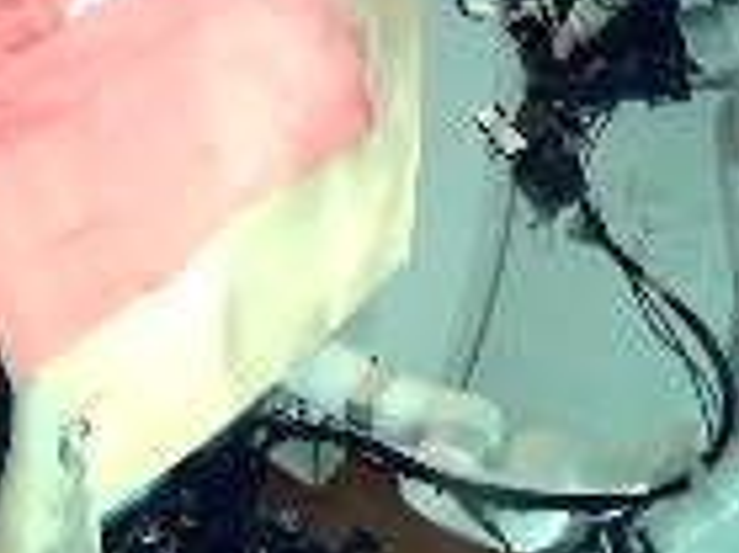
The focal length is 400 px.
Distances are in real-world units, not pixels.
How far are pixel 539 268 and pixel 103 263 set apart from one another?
1263 millimetres

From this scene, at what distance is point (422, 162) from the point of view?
1262 millimetres

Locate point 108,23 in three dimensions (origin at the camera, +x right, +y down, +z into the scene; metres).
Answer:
(-0.134, -0.140, 0.160)

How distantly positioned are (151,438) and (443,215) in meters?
1.121

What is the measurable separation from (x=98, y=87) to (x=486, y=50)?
3.612 feet

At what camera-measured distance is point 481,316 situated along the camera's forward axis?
1.428m

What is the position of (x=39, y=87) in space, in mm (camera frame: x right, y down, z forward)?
(-156, -92, 136)

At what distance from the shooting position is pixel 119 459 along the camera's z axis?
31.1cm

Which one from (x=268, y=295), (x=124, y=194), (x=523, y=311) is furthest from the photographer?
(x=523, y=311)

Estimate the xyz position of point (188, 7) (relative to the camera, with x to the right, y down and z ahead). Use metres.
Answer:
(-0.107, -0.178, 0.209)

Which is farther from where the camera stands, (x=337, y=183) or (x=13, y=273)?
(x=337, y=183)

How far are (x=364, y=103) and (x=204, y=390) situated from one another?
36.1cm

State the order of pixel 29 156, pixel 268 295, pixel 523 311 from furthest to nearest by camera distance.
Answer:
pixel 523 311
pixel 268 295
pixel 29 156

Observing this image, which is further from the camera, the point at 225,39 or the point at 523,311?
the point at 523,311

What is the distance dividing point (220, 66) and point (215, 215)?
113 mm

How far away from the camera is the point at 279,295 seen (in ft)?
1.511

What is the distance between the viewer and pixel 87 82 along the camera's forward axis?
0.530ft

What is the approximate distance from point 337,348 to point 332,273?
0.393ft

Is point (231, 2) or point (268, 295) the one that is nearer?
point (231, 2)

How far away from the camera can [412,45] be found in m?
0.628

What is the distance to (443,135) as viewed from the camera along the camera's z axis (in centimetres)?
119.3

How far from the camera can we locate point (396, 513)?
1.641 meters

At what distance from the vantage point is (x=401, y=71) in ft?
1.998
